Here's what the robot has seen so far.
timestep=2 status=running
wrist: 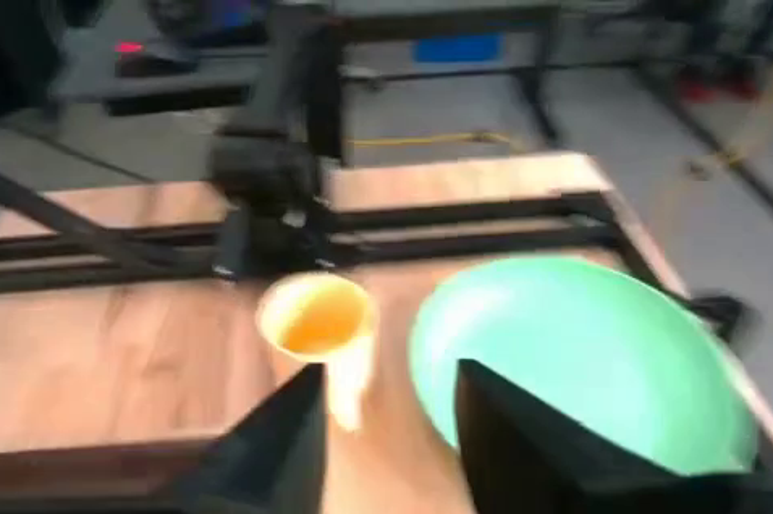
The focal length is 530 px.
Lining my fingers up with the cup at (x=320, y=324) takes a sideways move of 26 millimetres left.
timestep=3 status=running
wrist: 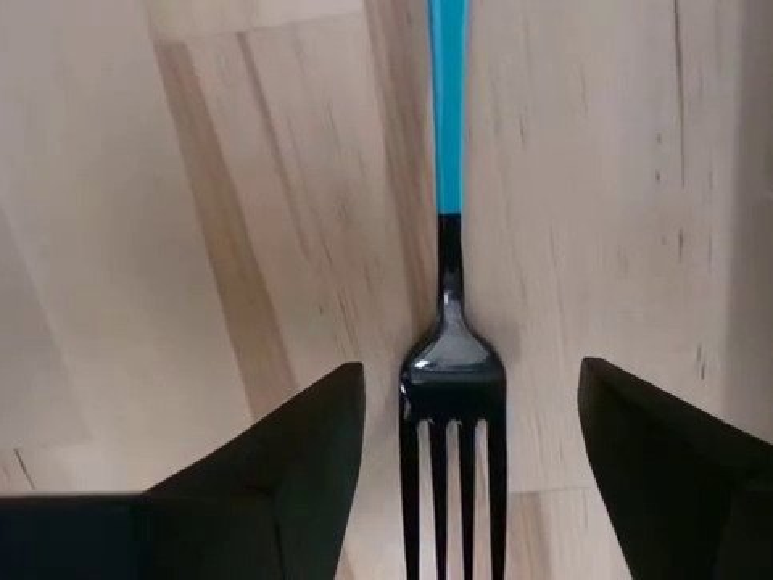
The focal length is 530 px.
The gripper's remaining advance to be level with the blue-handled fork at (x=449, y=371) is 10 millimetres.
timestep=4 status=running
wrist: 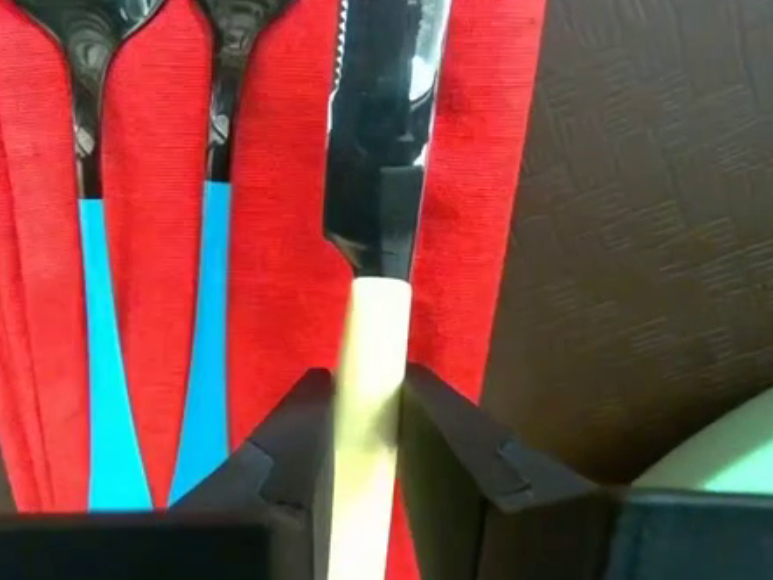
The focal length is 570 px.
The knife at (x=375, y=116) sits 50 millimetres from the gripper's fingertips.
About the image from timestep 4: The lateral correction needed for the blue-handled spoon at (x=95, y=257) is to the left.
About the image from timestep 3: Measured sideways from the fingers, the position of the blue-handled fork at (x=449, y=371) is 4 millimetres left.
